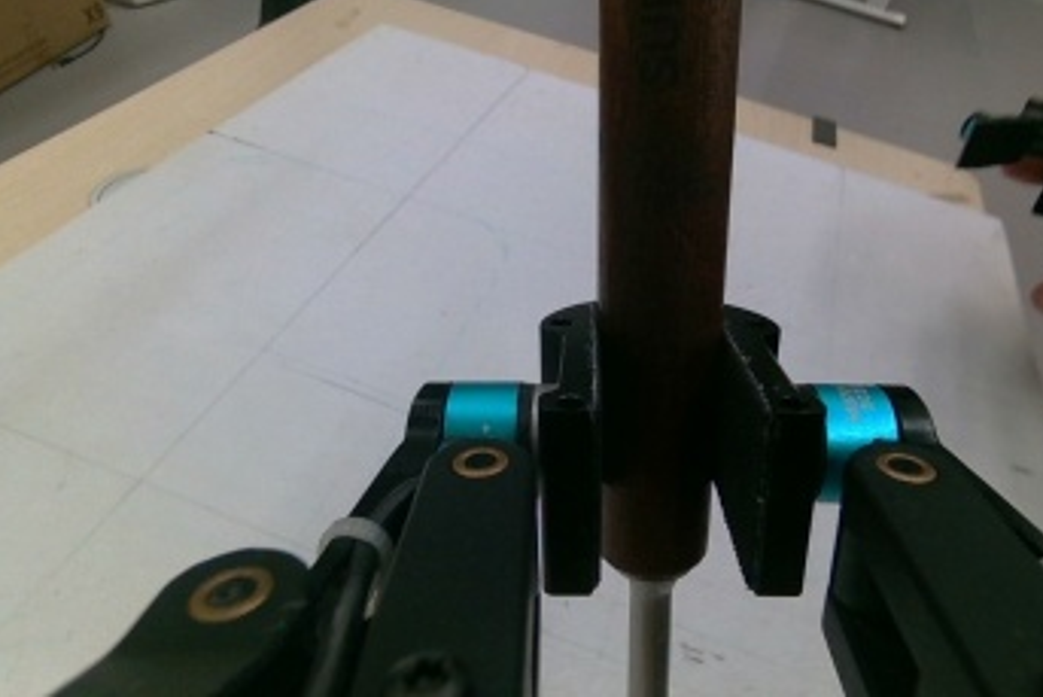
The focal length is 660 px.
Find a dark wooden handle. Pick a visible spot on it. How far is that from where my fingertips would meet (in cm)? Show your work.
Where the fingertips would meet: at (646, 375), depth: about 11.4 cm
Dark wooden handle: at (667, 4), depth: about 7.7 cm
Ahead = object depth - fingertip depth = 7.7 - 11.4 = -3.7 cm
Right of the fingertips: about -0.1 cm
Down from the fingertips: about -4.6 cm
Total distance = sqrt(ahead^2 + right^2 + down^2) = sqrt((-3.7)^2 + (-0.1)^2 + (-4.6)^2) = 5.9 cm
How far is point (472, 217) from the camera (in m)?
0.38
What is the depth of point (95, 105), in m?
1.46
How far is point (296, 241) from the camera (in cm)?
34.4
